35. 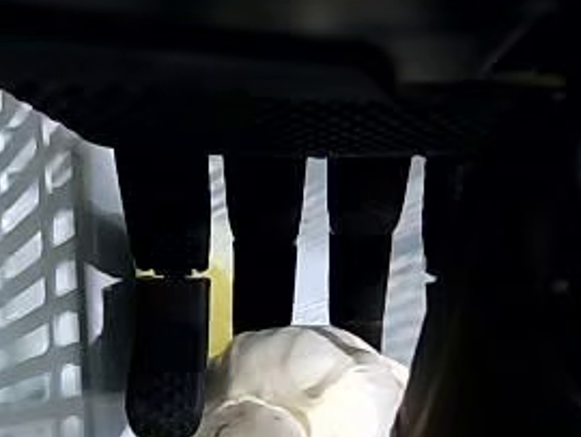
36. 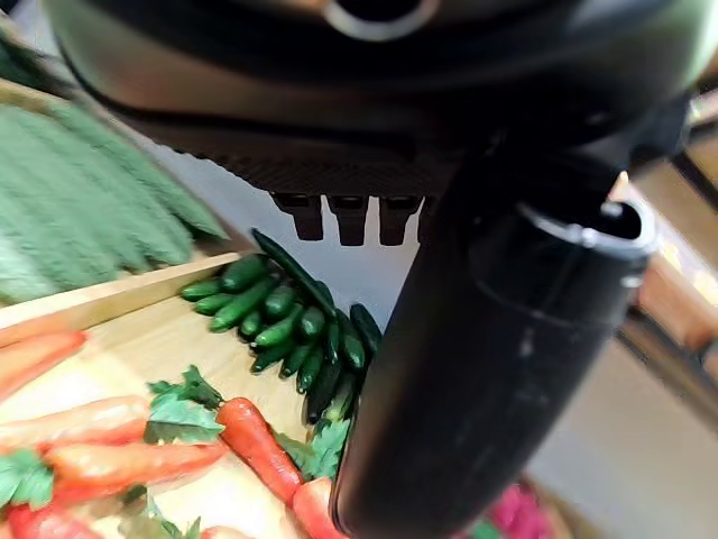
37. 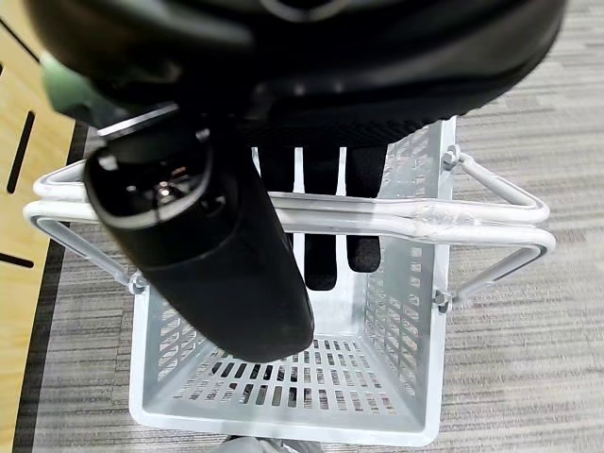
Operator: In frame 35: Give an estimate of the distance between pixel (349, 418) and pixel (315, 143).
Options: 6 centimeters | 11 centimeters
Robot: 6 centimeters
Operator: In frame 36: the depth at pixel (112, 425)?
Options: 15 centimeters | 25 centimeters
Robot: 25 centimeters
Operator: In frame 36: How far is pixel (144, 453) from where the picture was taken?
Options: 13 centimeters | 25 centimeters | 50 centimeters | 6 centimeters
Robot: 25 centimeters
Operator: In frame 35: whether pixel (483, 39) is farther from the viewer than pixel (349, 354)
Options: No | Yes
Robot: No
